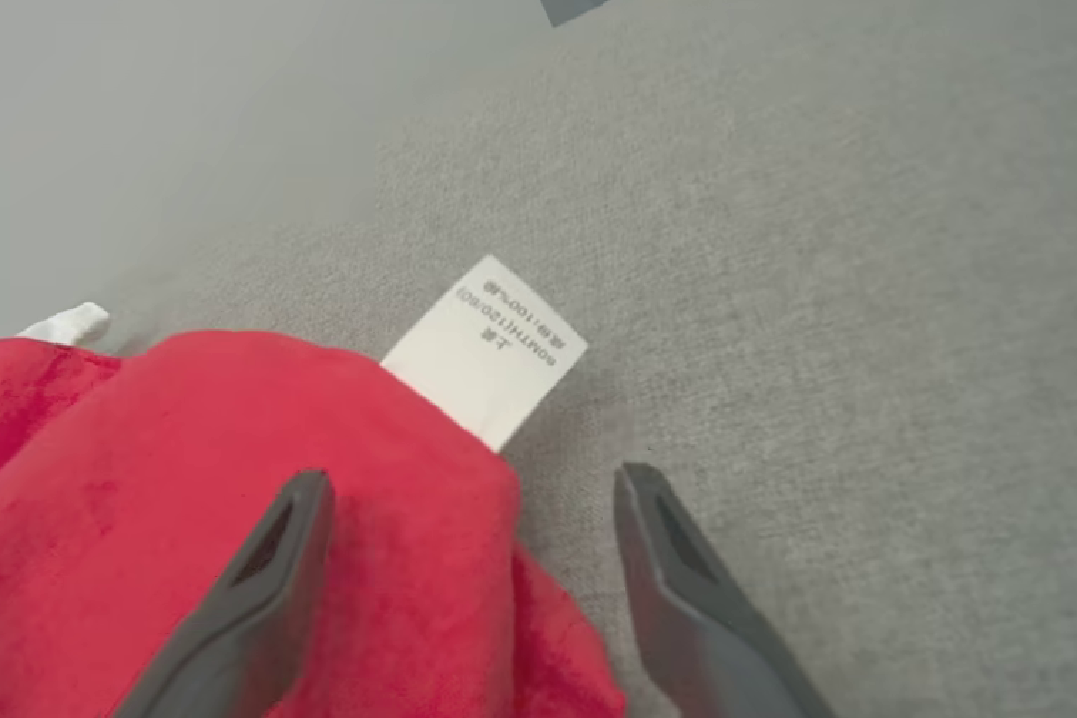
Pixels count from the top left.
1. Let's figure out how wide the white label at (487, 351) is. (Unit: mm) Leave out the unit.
25
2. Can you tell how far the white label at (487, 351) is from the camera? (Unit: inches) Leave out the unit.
4.8
